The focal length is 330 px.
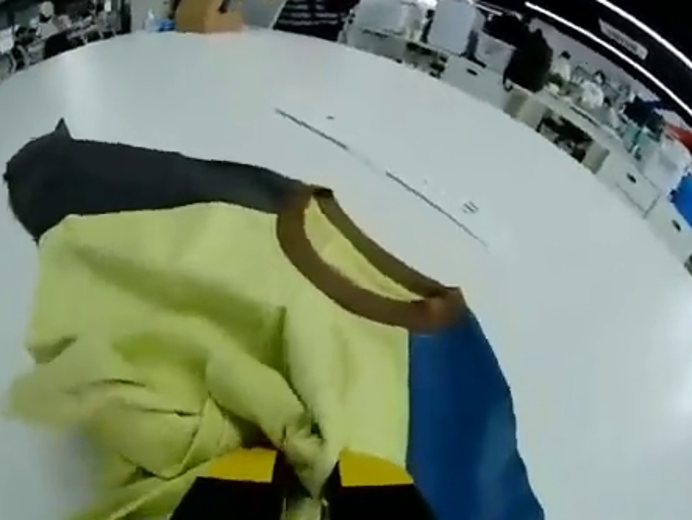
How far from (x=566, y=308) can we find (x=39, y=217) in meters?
0.428

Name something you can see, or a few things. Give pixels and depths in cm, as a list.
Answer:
- yellow-green cloth (178,358): 10.7 cm

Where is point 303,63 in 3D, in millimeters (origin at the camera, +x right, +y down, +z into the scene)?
(-73, -415, 601)

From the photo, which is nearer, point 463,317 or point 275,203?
point 463,317

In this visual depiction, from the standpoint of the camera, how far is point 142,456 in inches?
3.33

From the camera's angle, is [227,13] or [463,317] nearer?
[463,317]

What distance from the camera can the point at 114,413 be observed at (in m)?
0.086

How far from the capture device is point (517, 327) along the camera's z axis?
0.201 m

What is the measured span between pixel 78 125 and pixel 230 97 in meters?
0.207

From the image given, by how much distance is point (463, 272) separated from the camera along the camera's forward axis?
22.5 centimetres

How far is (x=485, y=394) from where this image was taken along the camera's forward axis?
5.95 inches

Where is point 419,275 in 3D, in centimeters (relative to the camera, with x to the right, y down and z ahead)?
(4.7, 0.9, 20.6)

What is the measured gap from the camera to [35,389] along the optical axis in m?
0.083

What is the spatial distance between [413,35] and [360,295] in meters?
2.405

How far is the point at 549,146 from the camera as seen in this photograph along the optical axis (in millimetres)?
606

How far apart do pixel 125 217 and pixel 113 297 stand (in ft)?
0.291

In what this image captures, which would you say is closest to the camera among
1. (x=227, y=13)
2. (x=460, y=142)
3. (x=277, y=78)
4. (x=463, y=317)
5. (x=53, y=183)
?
(x=463, y=317)

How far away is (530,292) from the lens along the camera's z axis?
0.229 meters
